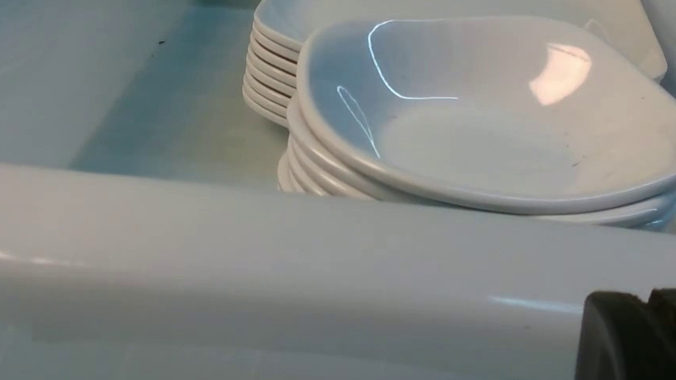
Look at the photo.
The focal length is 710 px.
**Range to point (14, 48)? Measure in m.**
0.346 m.

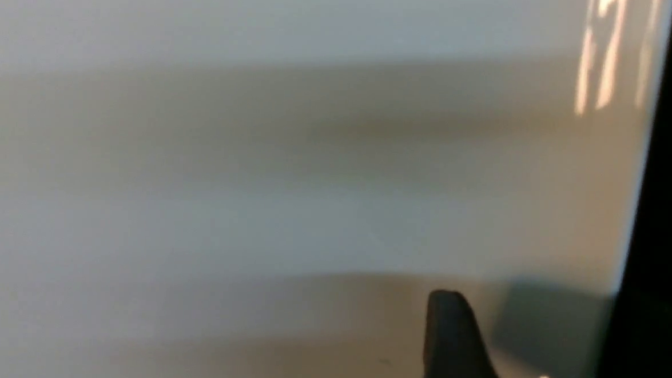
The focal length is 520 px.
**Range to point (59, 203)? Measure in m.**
0.135 m.

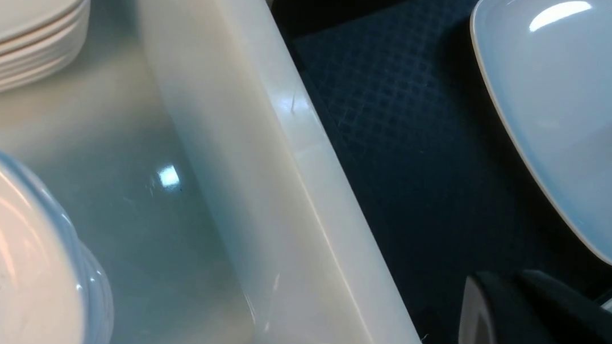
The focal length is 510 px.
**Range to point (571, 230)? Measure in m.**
0.393 m.

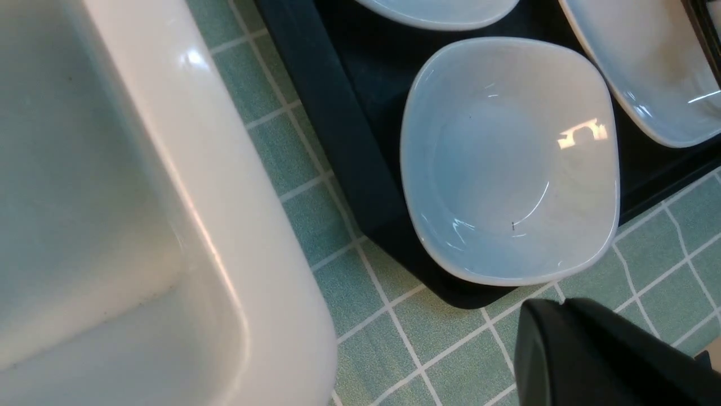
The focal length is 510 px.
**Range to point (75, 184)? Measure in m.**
0.233 m.

